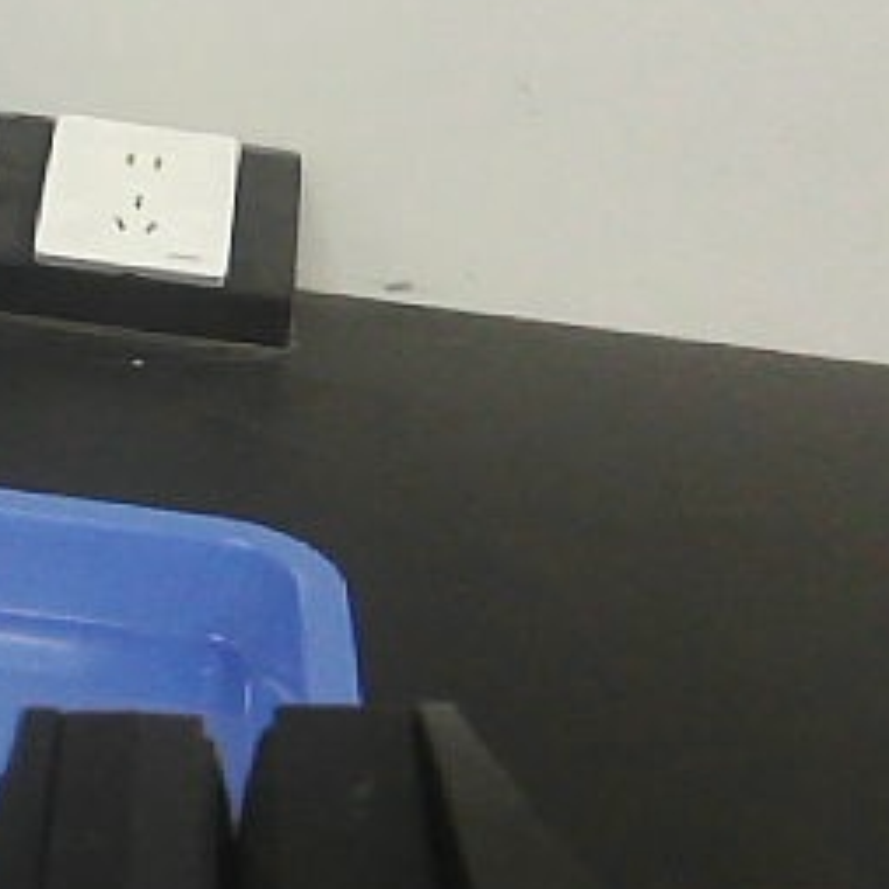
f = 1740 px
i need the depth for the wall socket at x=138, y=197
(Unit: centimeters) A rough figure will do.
~77 centimeters.
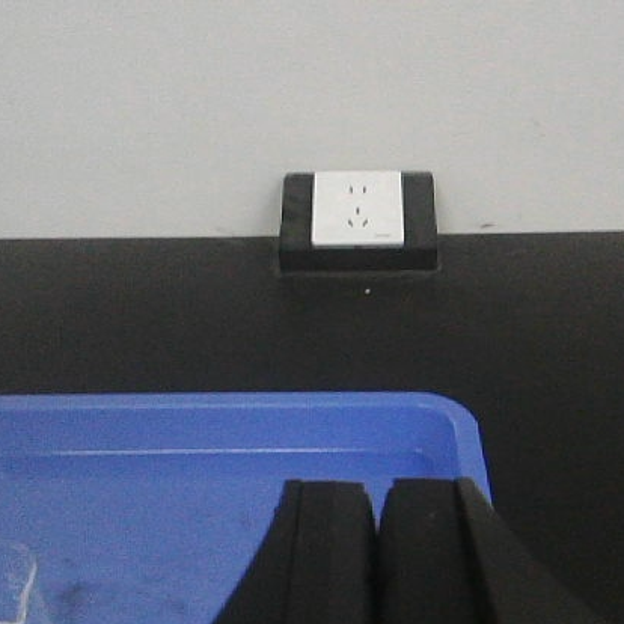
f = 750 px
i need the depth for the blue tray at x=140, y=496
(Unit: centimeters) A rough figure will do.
~43 centimeters.
